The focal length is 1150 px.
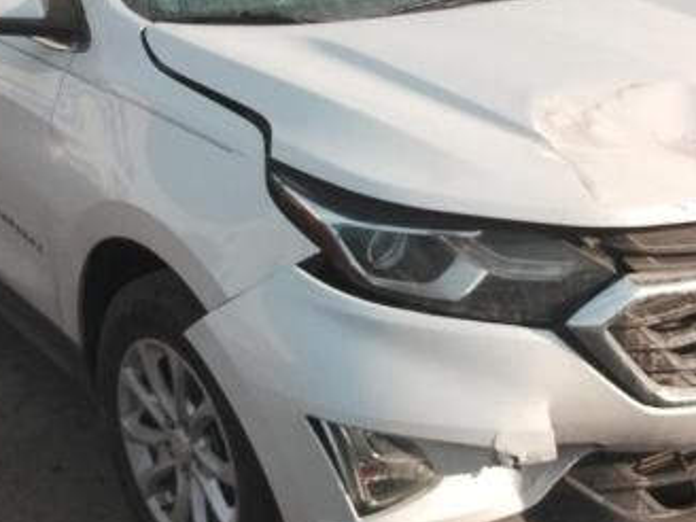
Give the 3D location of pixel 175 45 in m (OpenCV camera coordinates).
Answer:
(-0.40, -0.50, 2.62)

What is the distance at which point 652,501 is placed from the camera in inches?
89.6

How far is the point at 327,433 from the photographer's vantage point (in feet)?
7.01

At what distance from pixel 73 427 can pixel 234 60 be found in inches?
63.1

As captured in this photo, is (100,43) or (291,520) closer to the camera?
(291,520)

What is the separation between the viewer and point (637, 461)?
2.24m

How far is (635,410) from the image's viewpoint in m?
2.14

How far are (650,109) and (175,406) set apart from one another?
4.10ft

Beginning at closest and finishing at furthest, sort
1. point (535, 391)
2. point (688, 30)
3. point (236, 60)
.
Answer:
point (535, 391) < point (236, 60) < point (688, 30)

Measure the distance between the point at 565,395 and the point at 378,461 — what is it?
363 mm

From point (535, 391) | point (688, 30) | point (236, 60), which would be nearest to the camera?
point (535, 391)

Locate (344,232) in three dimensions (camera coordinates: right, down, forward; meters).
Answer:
(-0.01, -0.05, 2.15)

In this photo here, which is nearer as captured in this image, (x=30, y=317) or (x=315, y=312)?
(x=315, y=312)

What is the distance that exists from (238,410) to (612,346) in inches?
29.1

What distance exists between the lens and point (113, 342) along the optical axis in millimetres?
2780

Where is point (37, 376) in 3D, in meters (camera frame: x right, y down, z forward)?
(-1.07, 0.40, 3.98)

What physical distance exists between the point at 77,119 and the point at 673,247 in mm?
1463

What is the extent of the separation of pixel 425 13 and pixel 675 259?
3.76 feet

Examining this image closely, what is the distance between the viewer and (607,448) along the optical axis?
7.19ft

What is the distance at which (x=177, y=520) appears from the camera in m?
2.78

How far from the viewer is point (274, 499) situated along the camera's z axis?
232 cm

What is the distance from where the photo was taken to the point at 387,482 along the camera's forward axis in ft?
7.10

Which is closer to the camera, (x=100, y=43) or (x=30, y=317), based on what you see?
(x=100, y=43)
